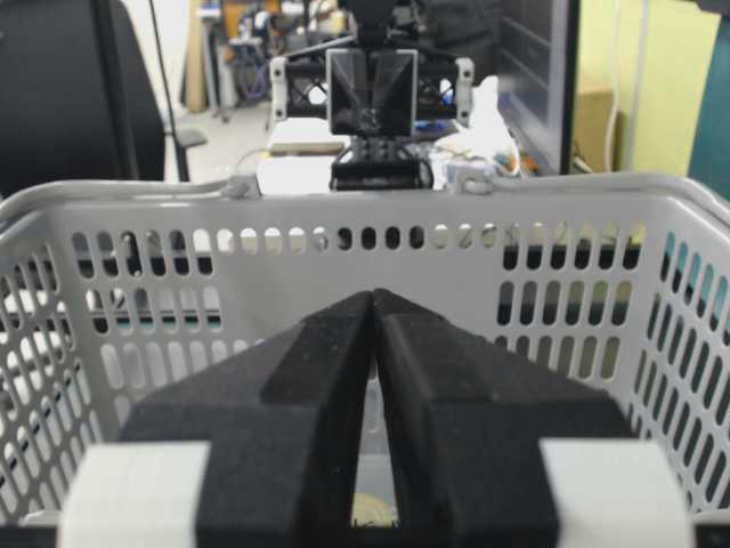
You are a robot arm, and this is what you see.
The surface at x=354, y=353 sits 11.8 cm from the camera.
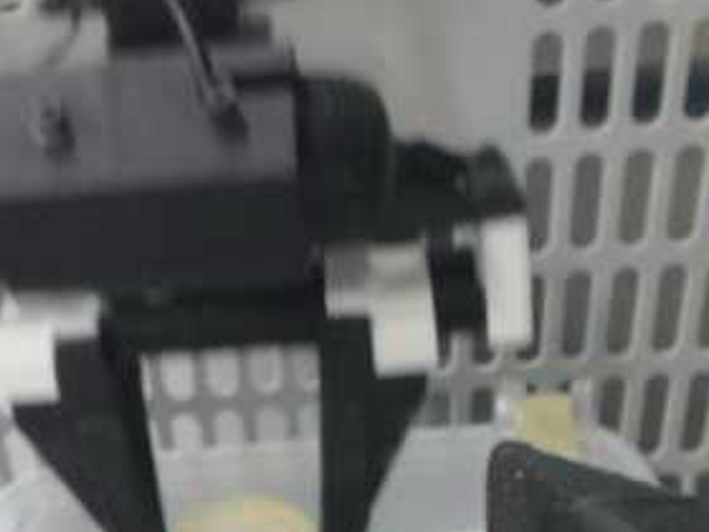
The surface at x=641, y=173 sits 48.6 cm from the camera.
